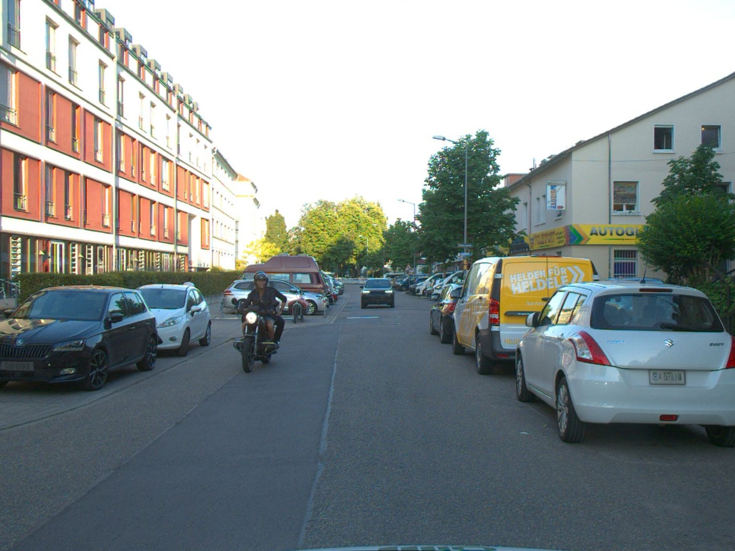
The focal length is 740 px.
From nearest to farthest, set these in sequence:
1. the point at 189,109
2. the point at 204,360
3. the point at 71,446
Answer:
the point at 71,446 < the point at 204,360 < the point at 189,109

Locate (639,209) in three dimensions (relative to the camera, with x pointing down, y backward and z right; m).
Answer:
(-3.40, -39.22, 14.59)

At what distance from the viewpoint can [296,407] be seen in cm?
889

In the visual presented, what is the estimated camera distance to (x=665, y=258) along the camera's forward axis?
13.3m

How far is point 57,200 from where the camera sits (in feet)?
124

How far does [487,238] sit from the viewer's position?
42.6m

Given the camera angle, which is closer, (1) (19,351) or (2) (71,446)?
(2) (71,446)

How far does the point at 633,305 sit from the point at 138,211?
157 ft

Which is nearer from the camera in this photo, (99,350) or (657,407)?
(657,407)

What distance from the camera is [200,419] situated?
8.34 meters

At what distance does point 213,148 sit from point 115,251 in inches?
1204

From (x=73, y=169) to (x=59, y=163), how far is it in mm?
1795

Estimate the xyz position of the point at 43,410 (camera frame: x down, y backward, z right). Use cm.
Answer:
(161, -946, -404)

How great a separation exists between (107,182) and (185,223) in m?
19.5

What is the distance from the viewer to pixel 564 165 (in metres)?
40.7

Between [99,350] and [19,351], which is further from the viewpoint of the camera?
[99,350]

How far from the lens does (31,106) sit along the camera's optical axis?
114 feet

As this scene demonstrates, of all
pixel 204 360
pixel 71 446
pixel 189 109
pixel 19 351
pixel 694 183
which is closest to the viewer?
pixel 71 446

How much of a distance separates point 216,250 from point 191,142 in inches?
570

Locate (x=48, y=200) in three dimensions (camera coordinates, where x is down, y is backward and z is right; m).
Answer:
(-3.53, -37.19, -15.69)

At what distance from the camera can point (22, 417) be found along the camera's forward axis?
9.09 meters

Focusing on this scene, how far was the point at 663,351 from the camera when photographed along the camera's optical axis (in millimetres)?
6503

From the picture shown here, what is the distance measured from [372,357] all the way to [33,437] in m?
7.48
